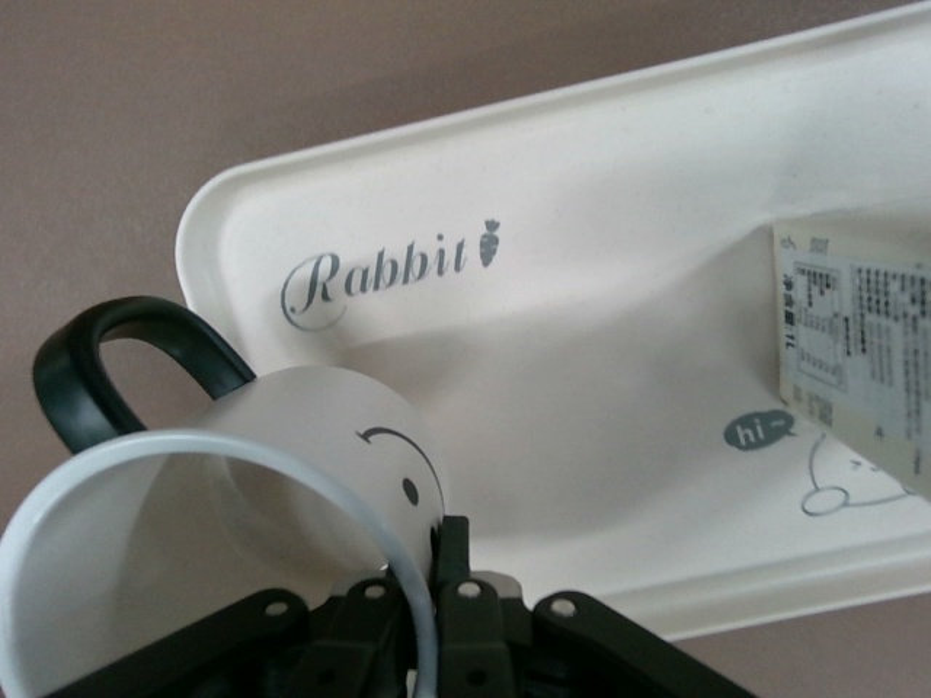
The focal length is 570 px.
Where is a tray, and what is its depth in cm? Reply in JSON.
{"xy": [544, 265], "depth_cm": 21.1}
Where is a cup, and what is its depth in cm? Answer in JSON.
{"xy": [105, 575], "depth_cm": 14.1}
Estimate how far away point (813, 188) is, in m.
0.20
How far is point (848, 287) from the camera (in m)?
0.16
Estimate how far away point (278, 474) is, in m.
0.19
